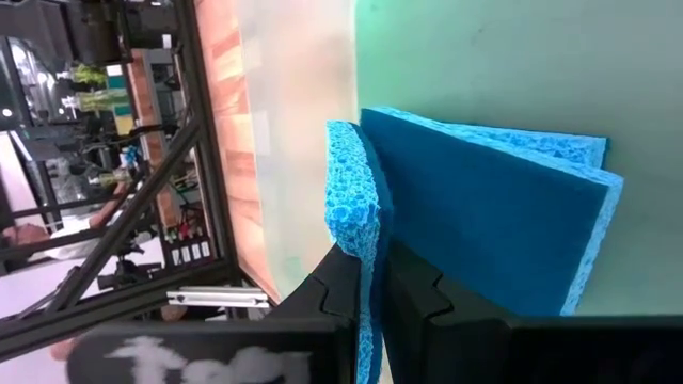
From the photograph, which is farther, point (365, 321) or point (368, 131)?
point (368, 131)

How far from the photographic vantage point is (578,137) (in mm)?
113

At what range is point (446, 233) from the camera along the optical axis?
125 mm

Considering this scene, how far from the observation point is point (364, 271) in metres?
0.087

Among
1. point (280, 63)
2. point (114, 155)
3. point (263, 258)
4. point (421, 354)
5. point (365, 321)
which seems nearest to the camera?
point (421, 354)

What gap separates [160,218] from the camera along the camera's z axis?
4.980 ft

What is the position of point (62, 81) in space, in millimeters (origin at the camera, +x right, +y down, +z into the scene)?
(-1169, -451, 1448)

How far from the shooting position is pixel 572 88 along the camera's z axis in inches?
4.60

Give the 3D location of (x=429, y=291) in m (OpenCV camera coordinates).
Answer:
(0.017, 0.020, 0.067)

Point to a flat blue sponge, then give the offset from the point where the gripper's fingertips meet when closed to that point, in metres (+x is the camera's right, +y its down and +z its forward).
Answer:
[502,203], offset (0.041, -0.014, 0.001)

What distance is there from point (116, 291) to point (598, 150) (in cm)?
53.4

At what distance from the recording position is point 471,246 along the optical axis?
0.119m

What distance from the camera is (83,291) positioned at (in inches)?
17.08

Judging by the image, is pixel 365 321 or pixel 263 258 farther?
pixel 263 258

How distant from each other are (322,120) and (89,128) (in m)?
1.644

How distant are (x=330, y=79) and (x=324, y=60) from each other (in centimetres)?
1.4

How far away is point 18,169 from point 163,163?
15.987 ft

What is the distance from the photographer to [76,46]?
404 millimetres
